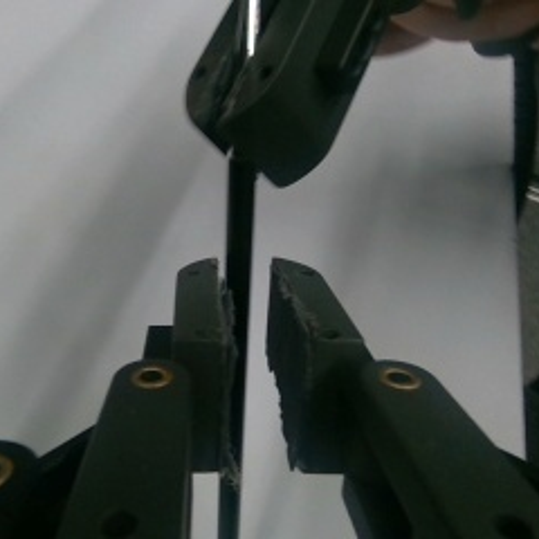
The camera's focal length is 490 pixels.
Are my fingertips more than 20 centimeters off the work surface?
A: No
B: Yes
A

